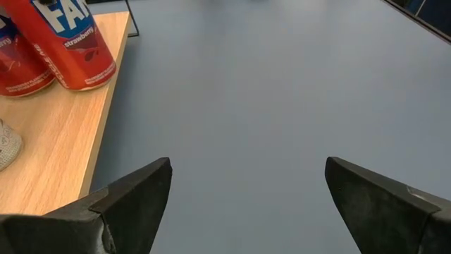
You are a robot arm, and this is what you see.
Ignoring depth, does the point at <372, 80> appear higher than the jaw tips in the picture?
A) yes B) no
A)
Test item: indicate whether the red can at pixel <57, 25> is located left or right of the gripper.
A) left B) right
A)
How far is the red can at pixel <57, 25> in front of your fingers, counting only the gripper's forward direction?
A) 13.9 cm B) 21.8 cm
A)
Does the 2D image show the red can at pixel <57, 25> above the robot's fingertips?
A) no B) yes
B)
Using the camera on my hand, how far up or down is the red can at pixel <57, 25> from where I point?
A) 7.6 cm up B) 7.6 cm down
A)
